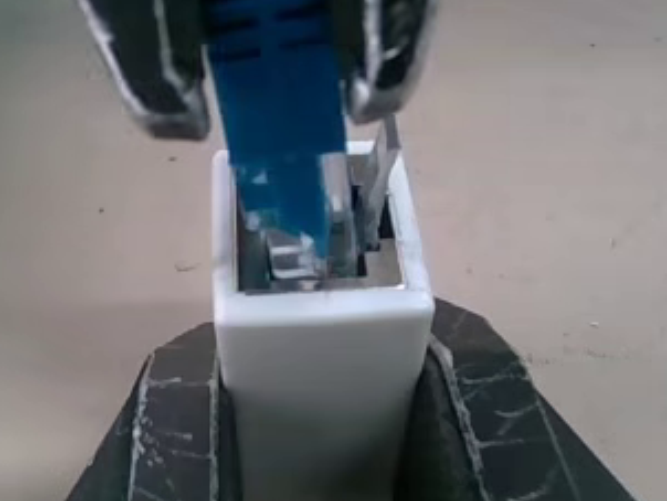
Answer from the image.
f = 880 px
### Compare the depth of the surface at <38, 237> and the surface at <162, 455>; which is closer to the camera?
The surface at <162, 455>

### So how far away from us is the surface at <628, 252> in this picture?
114 mm

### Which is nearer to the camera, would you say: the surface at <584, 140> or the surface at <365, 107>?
The surface at <365, 107>

